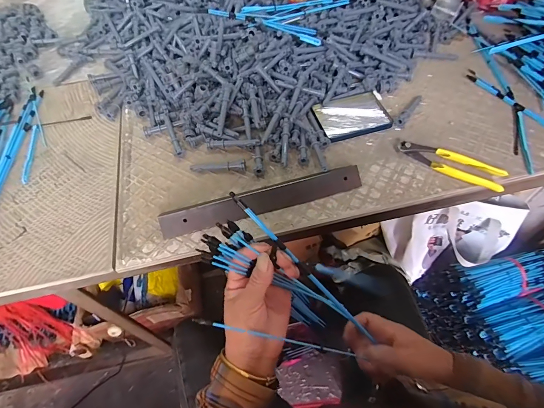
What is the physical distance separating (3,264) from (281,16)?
27.70 inches

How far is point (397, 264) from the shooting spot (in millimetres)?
979

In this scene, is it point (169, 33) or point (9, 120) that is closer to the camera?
point (9, 120)

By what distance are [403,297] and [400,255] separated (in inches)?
14.29

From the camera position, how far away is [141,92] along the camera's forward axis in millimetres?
650

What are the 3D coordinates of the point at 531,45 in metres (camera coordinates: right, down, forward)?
(0.510, -0.312, 0.636)

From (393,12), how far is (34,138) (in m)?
0.79

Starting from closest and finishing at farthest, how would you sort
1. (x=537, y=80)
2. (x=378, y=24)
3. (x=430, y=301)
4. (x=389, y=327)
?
(x=389, y=327) → (x=537, y=80) → (x=378, y=24) → (x=430, y=301)

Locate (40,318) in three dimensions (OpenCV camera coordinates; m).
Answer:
(-0.663, 0.327, 0.928)

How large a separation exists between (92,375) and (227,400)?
41.17 inches

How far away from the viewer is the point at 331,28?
2.284 ft

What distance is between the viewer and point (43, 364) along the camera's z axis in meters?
0.99

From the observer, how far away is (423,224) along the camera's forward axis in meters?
0.86

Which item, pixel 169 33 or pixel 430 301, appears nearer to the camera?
pixel 169 33

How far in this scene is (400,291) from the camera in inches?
24.67

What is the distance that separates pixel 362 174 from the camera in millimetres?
534

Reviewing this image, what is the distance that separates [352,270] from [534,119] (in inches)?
27.15

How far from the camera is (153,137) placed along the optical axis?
0.61 meters

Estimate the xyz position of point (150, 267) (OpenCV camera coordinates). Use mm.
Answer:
(-177, 93, 472)

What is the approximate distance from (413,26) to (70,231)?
31.06 inches

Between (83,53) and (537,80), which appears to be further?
(83,53)

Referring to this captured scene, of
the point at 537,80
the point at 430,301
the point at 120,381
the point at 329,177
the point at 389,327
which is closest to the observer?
the point at 389,327

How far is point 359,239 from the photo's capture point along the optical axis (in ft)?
3.57
